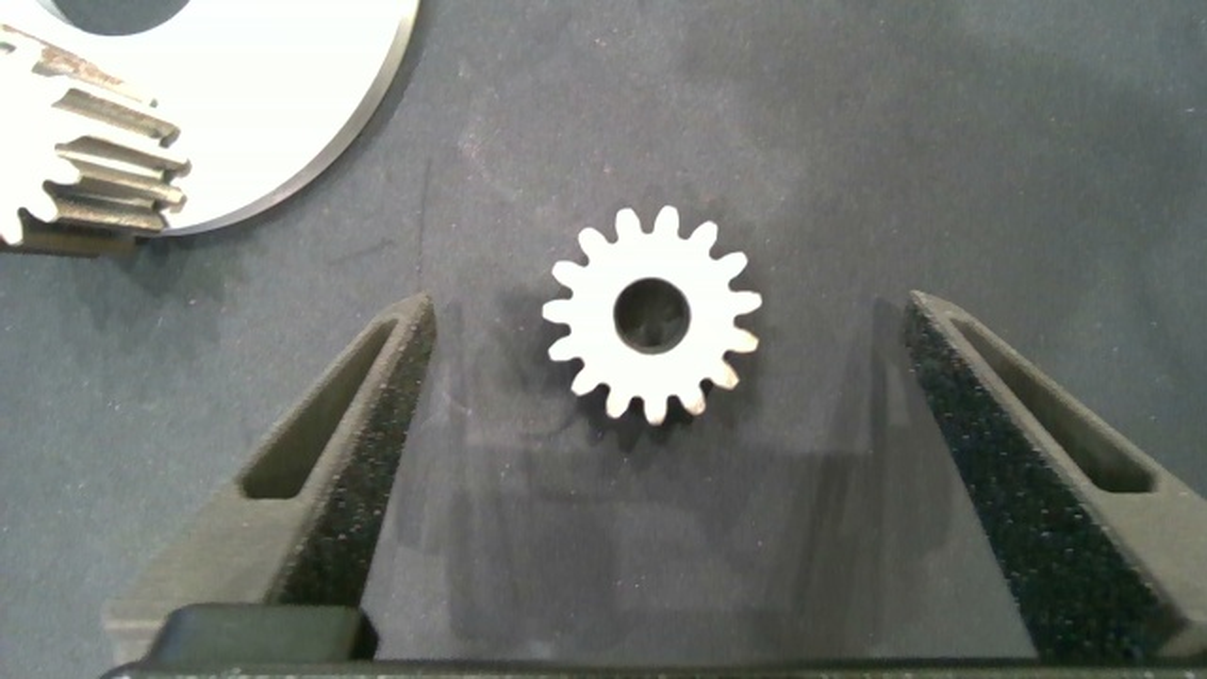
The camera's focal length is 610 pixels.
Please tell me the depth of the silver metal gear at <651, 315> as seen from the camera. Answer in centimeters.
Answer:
About 14.2cm.
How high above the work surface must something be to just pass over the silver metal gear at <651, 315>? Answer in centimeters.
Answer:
About 2.4cm.
